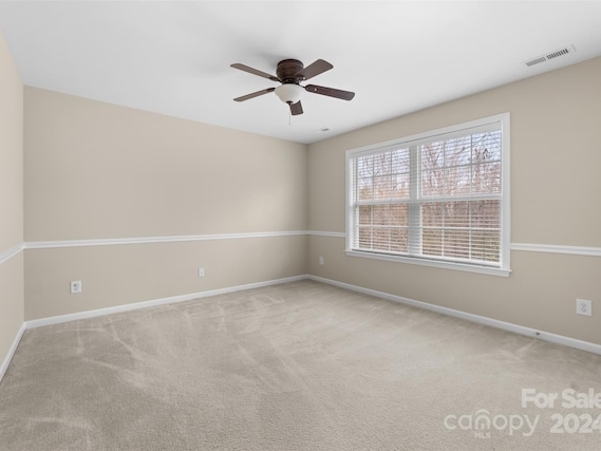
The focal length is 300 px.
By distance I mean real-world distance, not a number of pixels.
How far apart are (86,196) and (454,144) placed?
4.20 meters

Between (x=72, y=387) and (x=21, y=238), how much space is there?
5.76 feet

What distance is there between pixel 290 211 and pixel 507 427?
13.3 feet

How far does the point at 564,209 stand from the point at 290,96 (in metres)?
2.60

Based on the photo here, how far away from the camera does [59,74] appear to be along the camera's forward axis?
2.73 metres

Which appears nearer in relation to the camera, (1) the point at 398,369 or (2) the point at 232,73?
(1) the point at 398,369

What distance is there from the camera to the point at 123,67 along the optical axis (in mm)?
2618

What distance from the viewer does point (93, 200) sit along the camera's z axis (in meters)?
3.36

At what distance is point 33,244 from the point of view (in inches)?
119

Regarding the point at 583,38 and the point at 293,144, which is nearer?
the point at 583,38

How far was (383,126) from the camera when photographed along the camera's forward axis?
4220 mm

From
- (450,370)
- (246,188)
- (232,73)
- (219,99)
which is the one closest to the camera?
(450,370)

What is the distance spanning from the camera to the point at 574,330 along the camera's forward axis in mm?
2697

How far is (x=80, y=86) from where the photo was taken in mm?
2980

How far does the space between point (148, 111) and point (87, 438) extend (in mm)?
3412

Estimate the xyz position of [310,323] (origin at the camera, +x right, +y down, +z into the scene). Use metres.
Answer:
(0.10, 1.05, 3.25)

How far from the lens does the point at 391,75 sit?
9.36 ft

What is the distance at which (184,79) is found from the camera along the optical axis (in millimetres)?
2875

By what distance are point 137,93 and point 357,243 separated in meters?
3.47

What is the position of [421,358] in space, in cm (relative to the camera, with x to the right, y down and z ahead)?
(98, 107, 247)

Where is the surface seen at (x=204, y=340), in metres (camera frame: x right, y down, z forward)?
(-0.89, 1.07, 2.79)

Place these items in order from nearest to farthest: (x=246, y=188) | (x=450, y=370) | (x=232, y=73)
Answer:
(x=450, y=370) → (x=232, y=73) → (x=246, y=188)

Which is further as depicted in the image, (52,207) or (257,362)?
(52,207)
